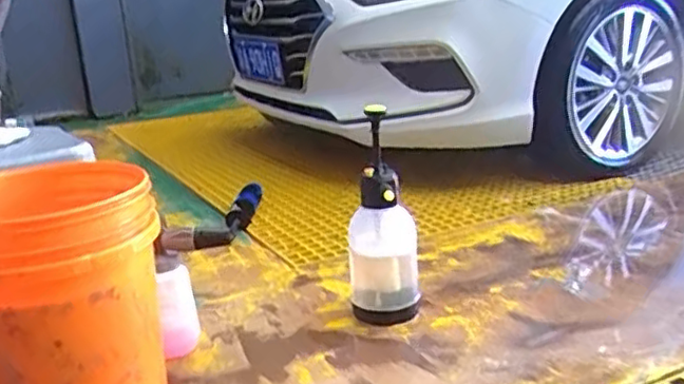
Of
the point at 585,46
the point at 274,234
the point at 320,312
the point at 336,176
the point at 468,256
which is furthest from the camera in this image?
the point at 336,176

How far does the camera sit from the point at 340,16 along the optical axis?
83.33 inches

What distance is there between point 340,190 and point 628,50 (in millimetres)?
1045

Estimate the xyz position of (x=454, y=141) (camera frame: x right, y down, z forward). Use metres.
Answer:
(0.332, -0.148, 2.027)

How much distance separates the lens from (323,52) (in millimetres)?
2186

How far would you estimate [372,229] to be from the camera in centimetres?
129.3

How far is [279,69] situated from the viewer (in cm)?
235.5

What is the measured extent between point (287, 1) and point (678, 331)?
5.254 feet

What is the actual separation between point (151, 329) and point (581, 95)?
1504 mm

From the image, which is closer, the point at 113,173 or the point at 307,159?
the point at 113,173

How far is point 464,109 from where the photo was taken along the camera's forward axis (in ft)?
6.46

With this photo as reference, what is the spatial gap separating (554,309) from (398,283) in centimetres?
30.4

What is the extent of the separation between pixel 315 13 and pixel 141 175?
51.55 inches

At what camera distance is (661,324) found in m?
1.23

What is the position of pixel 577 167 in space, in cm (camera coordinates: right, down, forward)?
(78.0, -8.2, 226.8)

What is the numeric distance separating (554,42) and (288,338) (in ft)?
4.99

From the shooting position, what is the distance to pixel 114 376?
0.94 m

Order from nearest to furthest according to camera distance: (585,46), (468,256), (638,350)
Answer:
(638,350)
(468,256)
(585,46)

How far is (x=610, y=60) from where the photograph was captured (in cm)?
216.6

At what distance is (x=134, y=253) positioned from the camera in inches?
36.16

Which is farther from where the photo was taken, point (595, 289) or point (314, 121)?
point (314, 121)

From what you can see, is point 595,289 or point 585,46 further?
point 585,46

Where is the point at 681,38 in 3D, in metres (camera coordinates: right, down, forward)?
(1.074, -0.486, 2.172)
